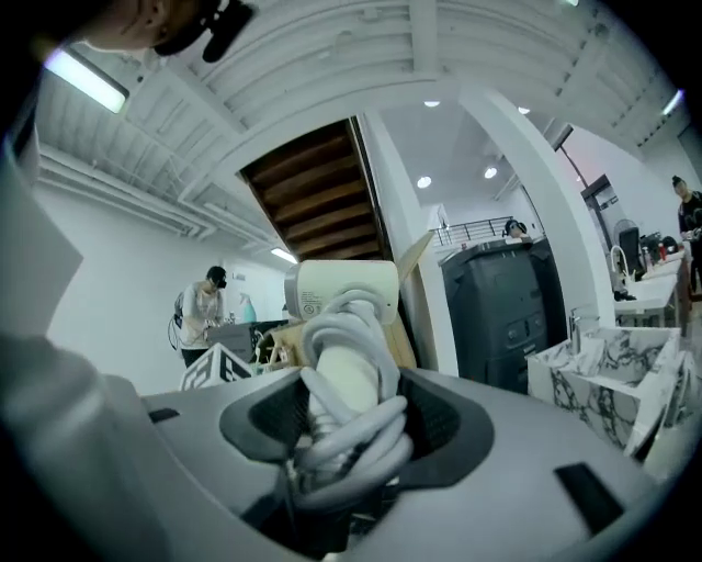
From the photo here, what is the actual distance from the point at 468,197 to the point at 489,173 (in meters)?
1.216

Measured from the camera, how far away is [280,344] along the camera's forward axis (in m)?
0.630

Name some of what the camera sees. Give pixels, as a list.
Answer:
- grey cord [351, 418]

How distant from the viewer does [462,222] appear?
6001 millimetres

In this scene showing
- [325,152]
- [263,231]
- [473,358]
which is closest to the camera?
[473,358]

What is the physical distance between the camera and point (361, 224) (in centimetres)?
214.8

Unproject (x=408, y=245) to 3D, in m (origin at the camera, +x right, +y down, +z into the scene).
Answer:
(0.319, -0.233, 0.929)

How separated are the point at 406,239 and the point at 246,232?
2.541m

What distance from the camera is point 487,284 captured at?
72.7 cm

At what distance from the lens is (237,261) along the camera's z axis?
274.3cm

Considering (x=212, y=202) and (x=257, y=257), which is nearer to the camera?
(x=212, y=202)

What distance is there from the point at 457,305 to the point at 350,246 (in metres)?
1.803

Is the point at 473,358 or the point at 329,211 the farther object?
the point at 329,211

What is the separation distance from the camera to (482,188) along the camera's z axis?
195.96 inches

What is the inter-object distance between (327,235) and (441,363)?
2034mm

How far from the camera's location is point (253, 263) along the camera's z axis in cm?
317.4

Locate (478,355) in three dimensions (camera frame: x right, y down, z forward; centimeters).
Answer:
(67.2, 37.8, 72.9)

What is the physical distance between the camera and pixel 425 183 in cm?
493.2
